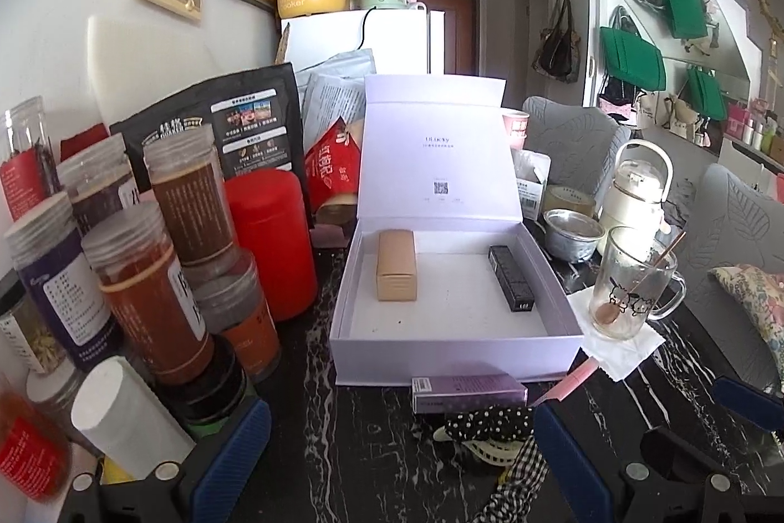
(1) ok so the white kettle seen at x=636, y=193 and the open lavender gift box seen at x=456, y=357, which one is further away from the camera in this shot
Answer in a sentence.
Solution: Of the white kettle seen at x=636, y=193 and the open lavender gift box seen at x=456, y=357, the one with the larger depth is the white kettle.
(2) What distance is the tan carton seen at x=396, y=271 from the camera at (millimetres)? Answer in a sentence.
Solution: The distance between the lens and the tan carton seen at x=396, y=271 is 370 millimetres.
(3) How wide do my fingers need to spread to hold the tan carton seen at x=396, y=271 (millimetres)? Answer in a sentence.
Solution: The tan carton seen at x=396, y=271 has a width of 44 millimetres.
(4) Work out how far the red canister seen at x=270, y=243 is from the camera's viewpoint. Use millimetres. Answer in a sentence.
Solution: From the viewpoint of this photo, the red canister seen at x=270, y=243 is 306 millimetres away.
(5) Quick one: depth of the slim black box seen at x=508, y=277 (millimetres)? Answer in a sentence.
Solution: The slim black box seen at x=508, y=277 has a depth from the camera of 394 millimetres.
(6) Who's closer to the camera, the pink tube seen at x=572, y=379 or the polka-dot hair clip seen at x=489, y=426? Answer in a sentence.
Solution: Of the pink tube seen at x=572, y=379 and the polka-dot hair clip seen at x=489, y=426, the lower depth value goes to the polka-dot hair clip.
